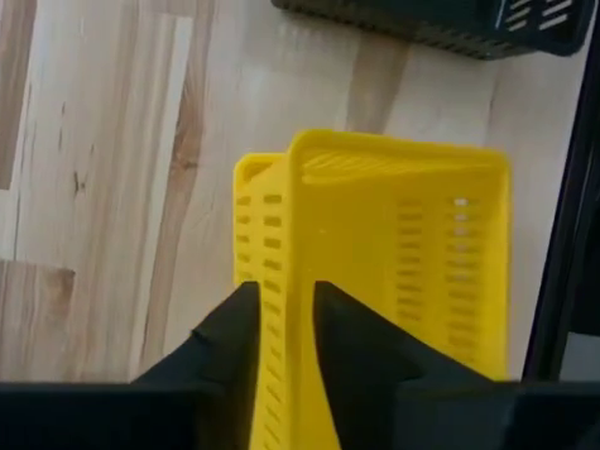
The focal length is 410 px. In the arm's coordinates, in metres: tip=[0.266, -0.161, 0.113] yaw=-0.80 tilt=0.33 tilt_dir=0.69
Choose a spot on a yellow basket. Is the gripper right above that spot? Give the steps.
Yellow basket: pixel (402, 253)
Going straight down, the gripper lands at: (265, 257)
Offset right in the image: about 0.064 m
Offset up in the image: about 0.006 m
Image right, in the arm's axes = (cos(yaw), sin(yaw)) = (cos(-0.80), sin(-0.80)) = (0.697, -0.717)
Image up, in the arm's axes = (-sin(yaw), cos(yaw)) = (0.717, 0.697)
Move = offset right * image right + offset up * image up = 0.064 * (0.697, -0.717) + 0.006 * (0.717, 0.697) = (0.049, -0.042) m
New position = tip + move = (0.266, -0.161) + (0.049, -0.042) = (0.315, -0.203) m
Distance to move = sqrt(0.049^2 + (-0.042)^2) = 0.065 m
Lined up (within 0.02 m)? 0.065 >= 0.02, so no
